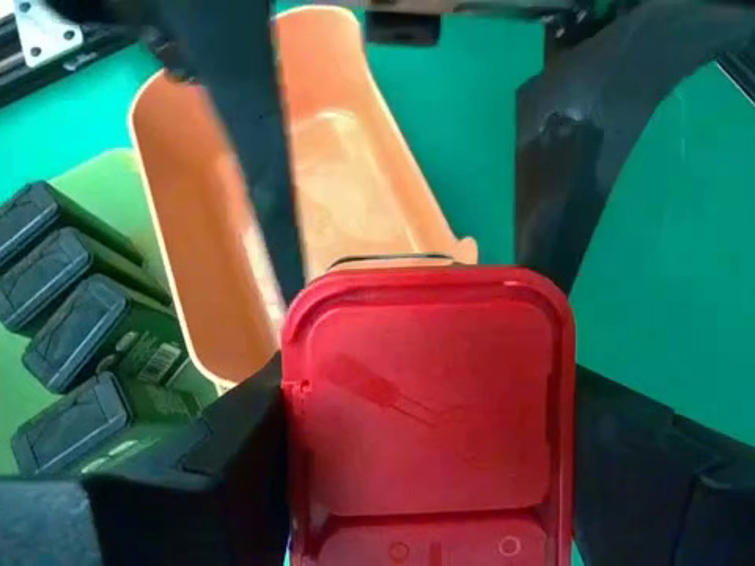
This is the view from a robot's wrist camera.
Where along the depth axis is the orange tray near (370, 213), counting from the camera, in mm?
That's 333 mm.
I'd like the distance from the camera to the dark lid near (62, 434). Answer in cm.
The camera is 23.1 cm from the dark lid near (62, 434).
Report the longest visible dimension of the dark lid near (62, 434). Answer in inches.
2.2 in or so.
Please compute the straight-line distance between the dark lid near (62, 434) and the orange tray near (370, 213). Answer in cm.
It's about 20.9 cm.
